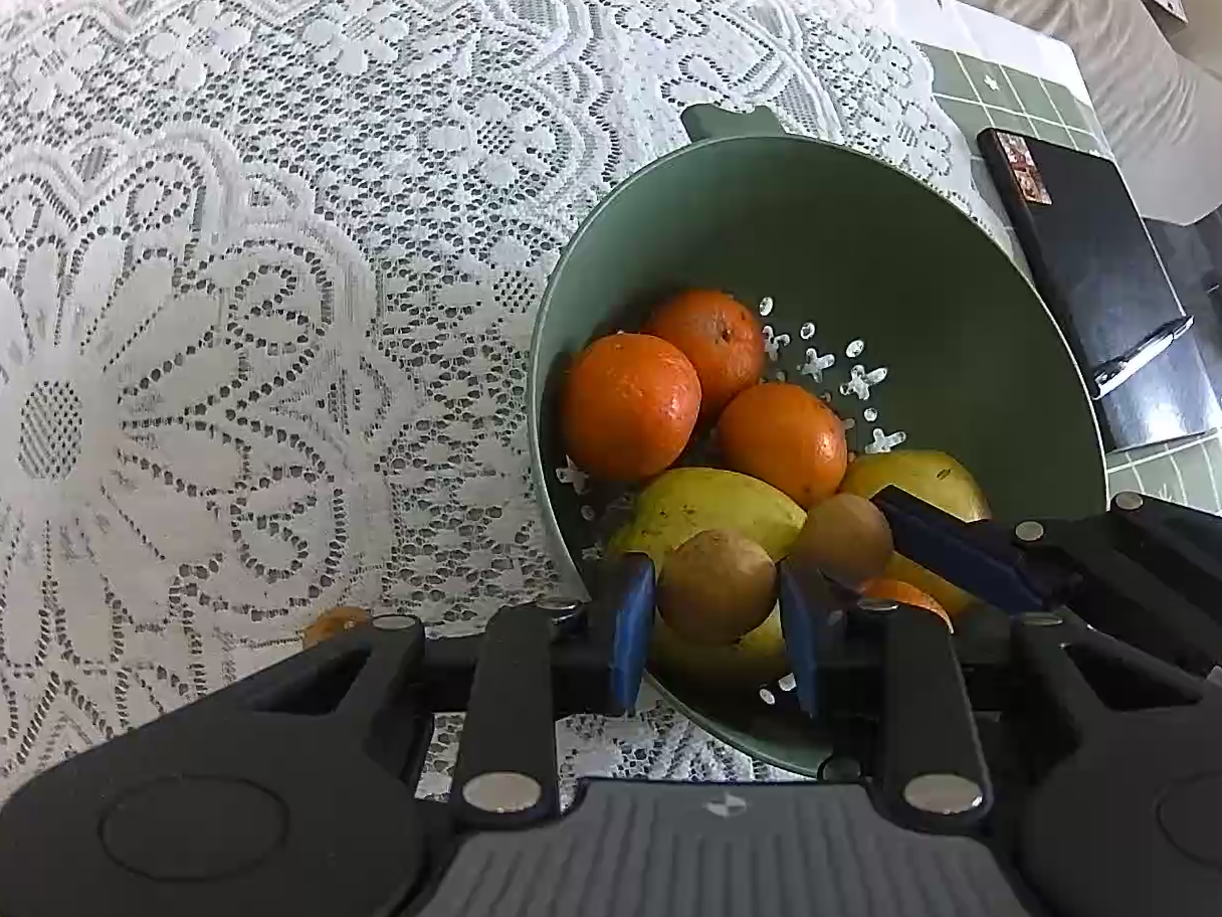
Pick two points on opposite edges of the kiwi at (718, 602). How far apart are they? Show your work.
Actual span ~ 2.4 cm
Opposite edges: (718, 529), (718, 646)
Span in pixels = 646 - 529 = 117 px
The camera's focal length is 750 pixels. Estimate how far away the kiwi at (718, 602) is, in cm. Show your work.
Depth = focal length * actual span / span in pixels = 750 * 2.4 / 117 = 15.4 cm
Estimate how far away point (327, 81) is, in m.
0.265
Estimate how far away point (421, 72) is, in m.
0.286
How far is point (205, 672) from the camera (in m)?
0.178
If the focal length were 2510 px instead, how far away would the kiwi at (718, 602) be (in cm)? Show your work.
Depth = focal length * actual span / span in pixels = 2510 * 2.4 / 117 = 51.5 cm
